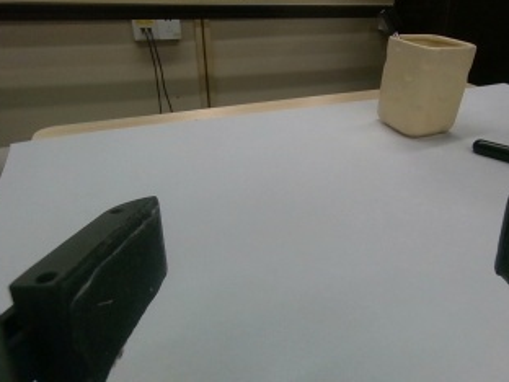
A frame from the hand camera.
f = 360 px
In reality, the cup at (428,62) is 9.7 cm wide.
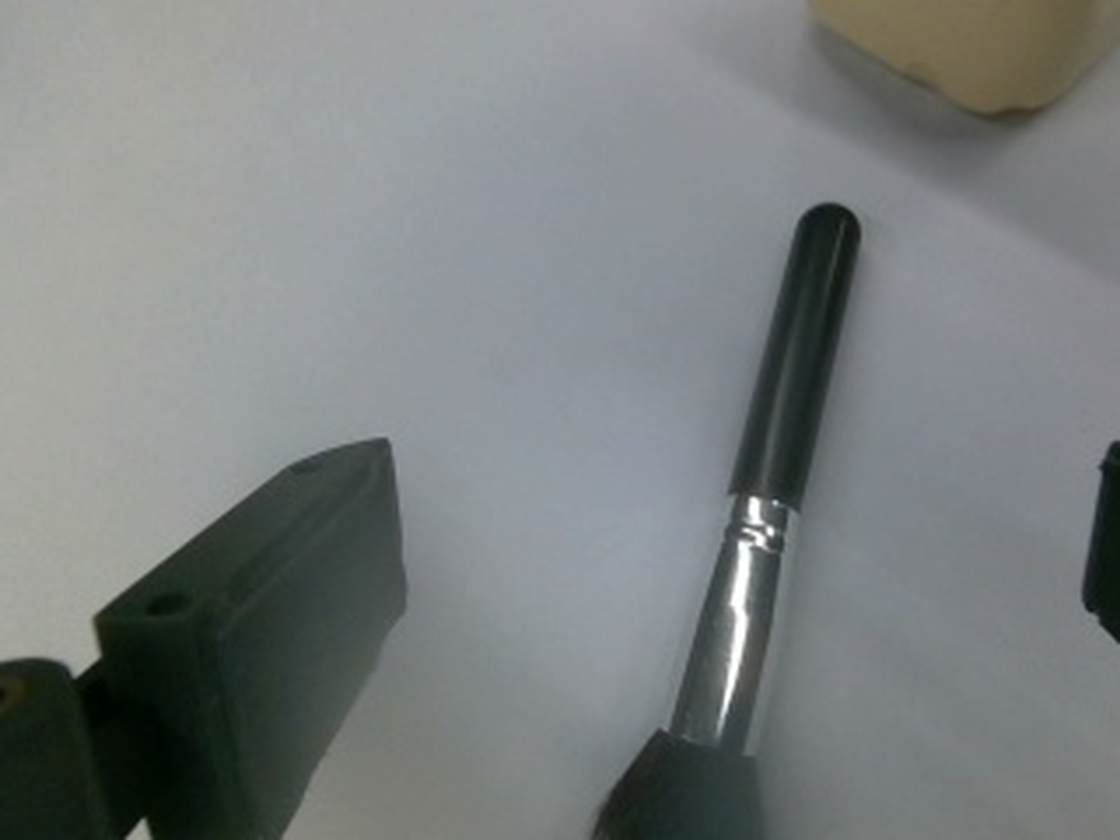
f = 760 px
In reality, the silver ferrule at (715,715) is 1.5 cm wide.
